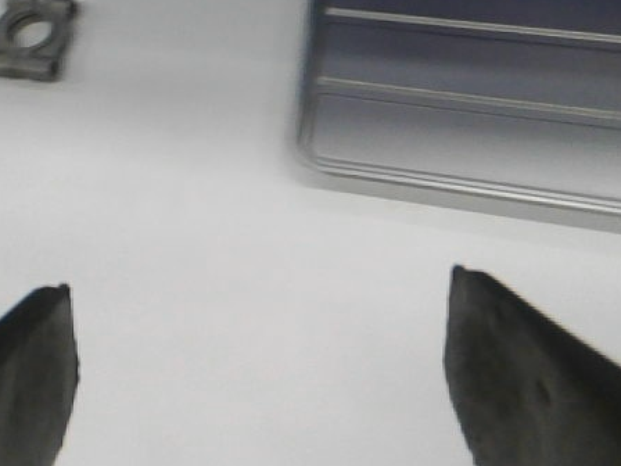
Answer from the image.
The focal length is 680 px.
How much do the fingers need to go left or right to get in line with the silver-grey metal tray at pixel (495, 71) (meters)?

right by 0.121

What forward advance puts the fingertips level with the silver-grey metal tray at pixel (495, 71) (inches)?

9.4

